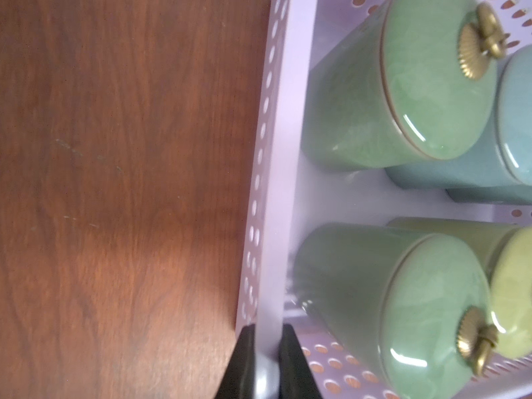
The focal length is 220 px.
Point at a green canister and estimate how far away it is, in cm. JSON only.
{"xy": [393, 287], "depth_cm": 9.9}
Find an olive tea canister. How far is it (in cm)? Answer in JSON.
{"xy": [517, 252], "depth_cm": 12.3}
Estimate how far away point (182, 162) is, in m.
0.14
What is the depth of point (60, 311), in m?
0.12
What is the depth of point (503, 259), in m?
0.12
